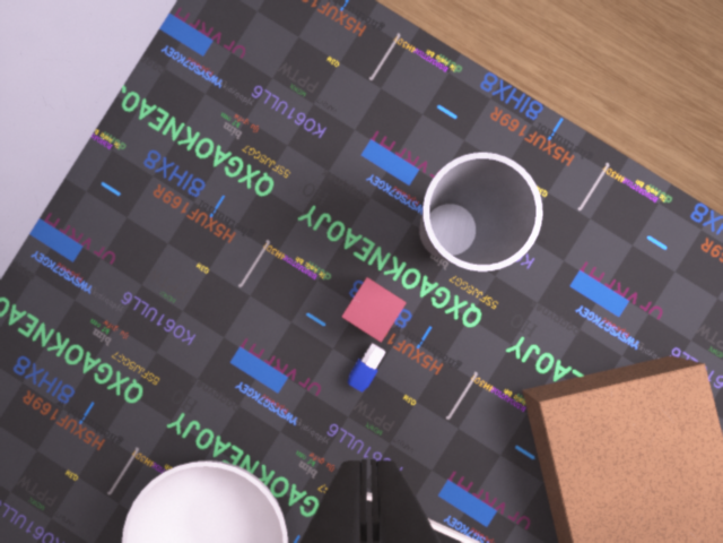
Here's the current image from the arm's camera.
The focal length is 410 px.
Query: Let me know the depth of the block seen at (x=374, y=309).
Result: Around 28.6 cm.
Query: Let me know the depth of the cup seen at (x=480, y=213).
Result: Around 29.8 cm.
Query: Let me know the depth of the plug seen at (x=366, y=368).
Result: Around 30.7 cm.
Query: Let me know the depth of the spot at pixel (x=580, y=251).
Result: Around 31.7 cm.
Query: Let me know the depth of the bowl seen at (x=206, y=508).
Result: Around 31.5 cm.
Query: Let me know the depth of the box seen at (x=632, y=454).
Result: Around 28.4 cm.
